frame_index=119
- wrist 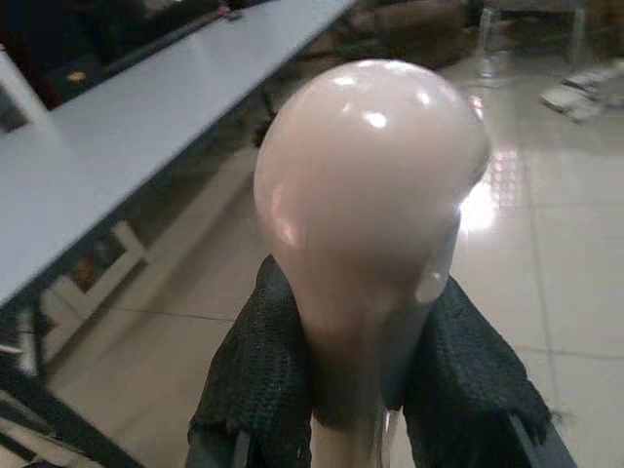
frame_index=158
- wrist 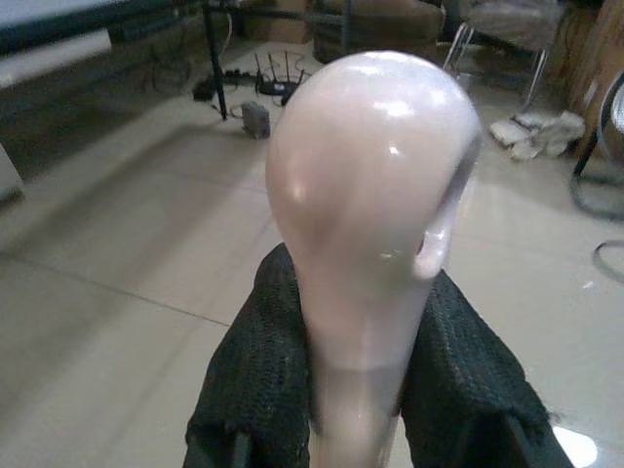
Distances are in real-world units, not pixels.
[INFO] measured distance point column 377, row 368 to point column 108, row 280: 101.5 centimetres
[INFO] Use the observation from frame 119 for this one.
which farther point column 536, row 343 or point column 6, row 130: point column 6, row 130
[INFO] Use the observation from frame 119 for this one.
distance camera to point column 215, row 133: 54.1 centimetres
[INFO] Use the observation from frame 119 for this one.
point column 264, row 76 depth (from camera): 64.1 centimetres
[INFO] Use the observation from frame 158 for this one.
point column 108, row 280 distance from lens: 94.0 centimetres
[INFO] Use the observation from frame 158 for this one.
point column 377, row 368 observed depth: 6.4 centimetres
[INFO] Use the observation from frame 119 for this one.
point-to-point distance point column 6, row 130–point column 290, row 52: 83.0 centimetres
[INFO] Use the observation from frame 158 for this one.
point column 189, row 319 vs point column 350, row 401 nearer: point column 350, row 401
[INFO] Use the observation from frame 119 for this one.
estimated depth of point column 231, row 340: 7.1 centimetres
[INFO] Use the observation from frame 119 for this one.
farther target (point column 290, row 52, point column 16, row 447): point column 16, row 447
